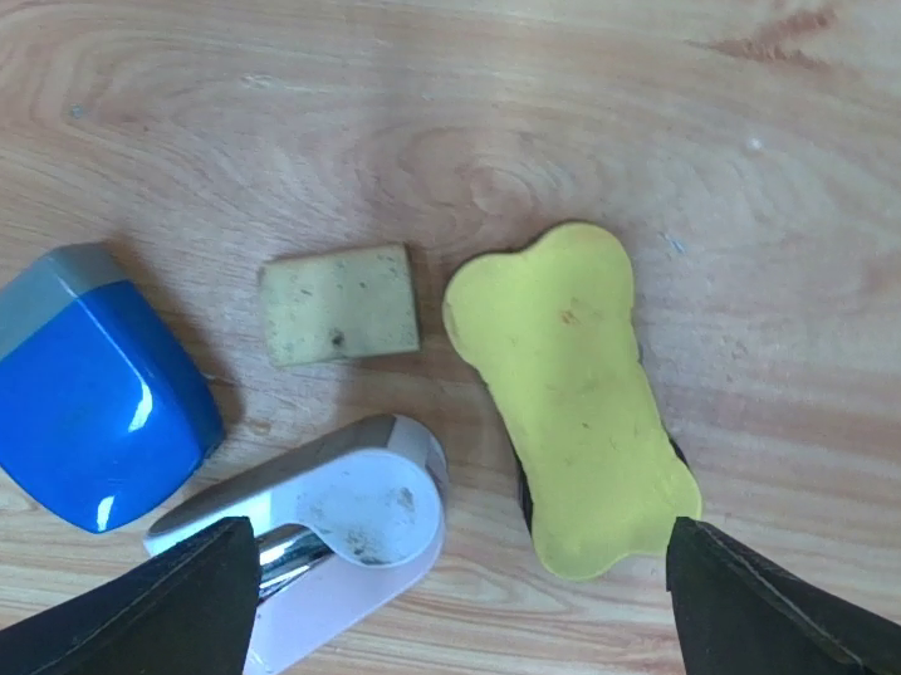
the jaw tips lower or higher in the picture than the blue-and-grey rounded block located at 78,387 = lower
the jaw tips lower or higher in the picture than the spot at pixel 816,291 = lower
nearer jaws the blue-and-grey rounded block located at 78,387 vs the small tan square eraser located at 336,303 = small tan square eraser
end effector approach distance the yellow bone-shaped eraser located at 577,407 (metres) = 0.03
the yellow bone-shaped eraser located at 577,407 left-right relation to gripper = right
